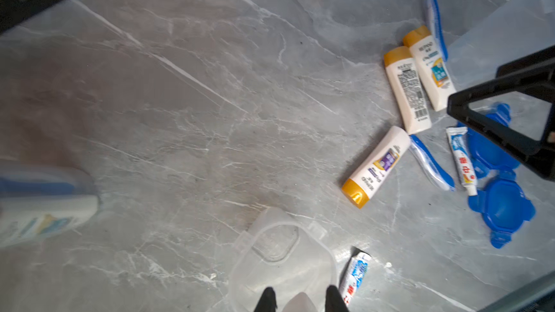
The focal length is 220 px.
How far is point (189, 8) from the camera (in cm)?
28.3
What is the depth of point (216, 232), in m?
0.280
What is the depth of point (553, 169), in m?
0.126
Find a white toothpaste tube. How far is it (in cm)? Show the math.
Location: (456, 134)
Edge pixels: (456, 127), (468, 194)
Apparent size = sqrt((468 - 456)**2 + (194 - 127)**2) = 68 px
Actual size ~ 10.3 cm
Depth = focal length * actual size / apparent size = 220 * 10.3 / 68 = 33.3 cm
